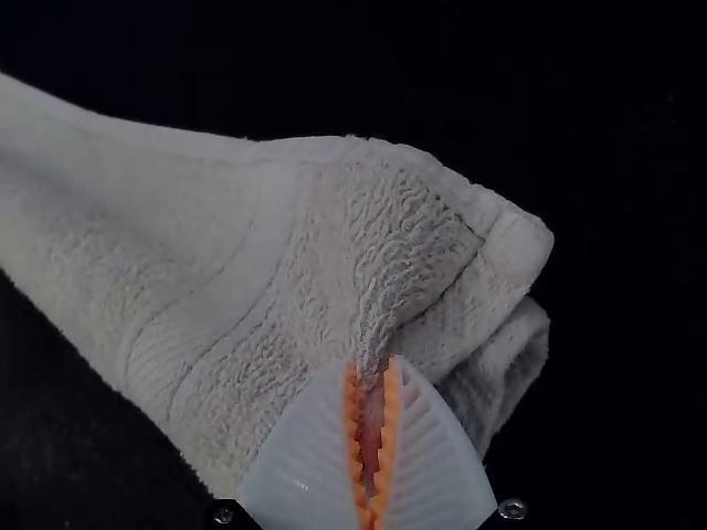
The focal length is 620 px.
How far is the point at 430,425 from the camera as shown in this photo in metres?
0.11

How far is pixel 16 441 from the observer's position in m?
0.26

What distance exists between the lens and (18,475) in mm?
249
